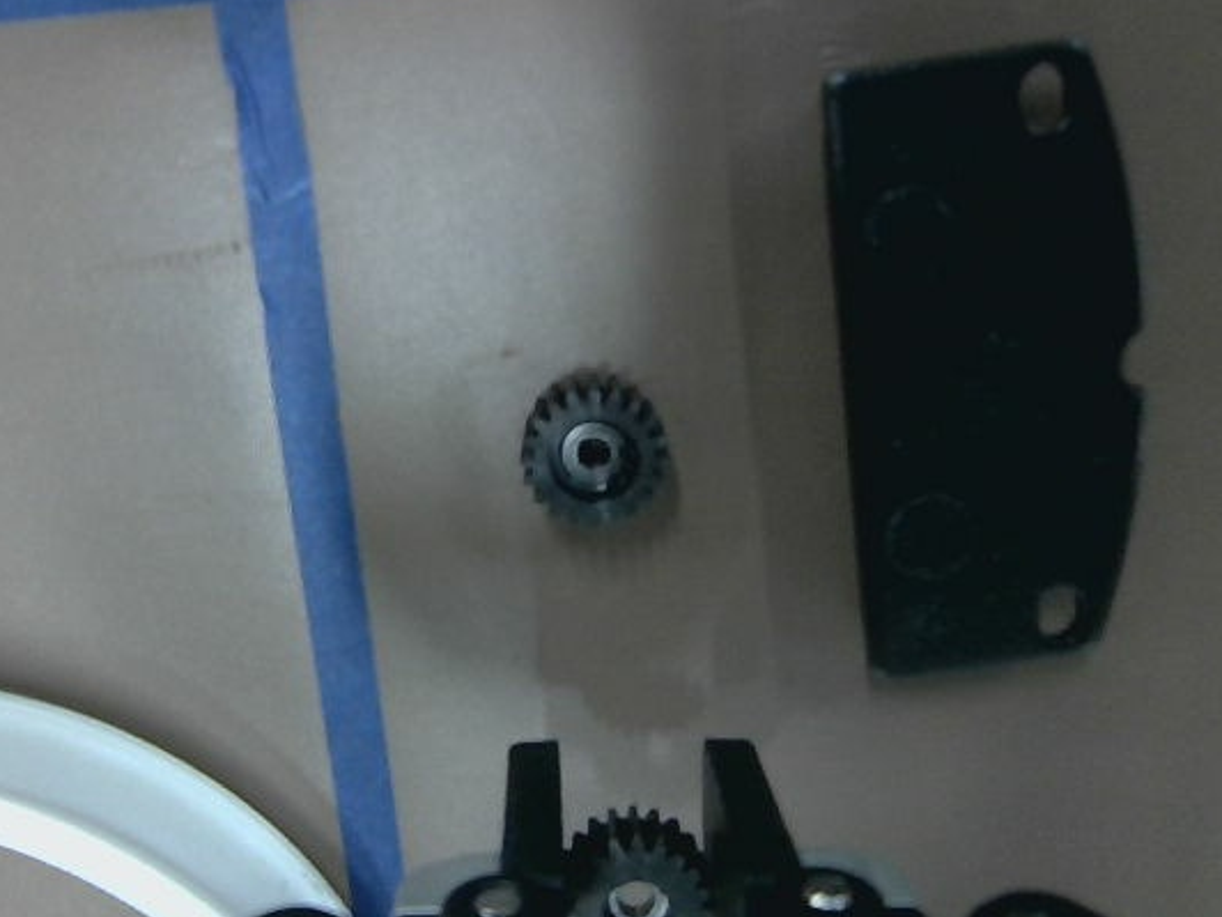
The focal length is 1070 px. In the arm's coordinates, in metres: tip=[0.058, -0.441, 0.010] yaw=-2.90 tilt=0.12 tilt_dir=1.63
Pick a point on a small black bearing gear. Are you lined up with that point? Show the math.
Small black bearing gear: at (630, 897)
Going straight down, the gripper lands at: (630, 806)
Offset right in the picture ≈ -0.001 m
Offset up in the picture ≈ -0.008 m
Picture right, in the arm's axes = (cos(yaw), sin(yaw)) = (cos(-2.90), sin(-2.90)) = (-0.971, -0.239)
Picture up, in the arm's axes = (-sin(yaw), cos(yaw)) = (0.239, -0.971)
Move = offset right · picture right + offset up · picture up = -0.001 · (-0.971, -0.239) + (-0.008) · (0.239, -0.971) = (-0.001, 0.008) m
Target = tip + move = (0.058, -0.441) + (-0.001, 0.008) = (0.057, -0.433) m
Length of the move = √((-0.001)² + 0.008²) = 0.008 m
Lined up (within 0.02 m)? 0.008 < 0.02, so yes
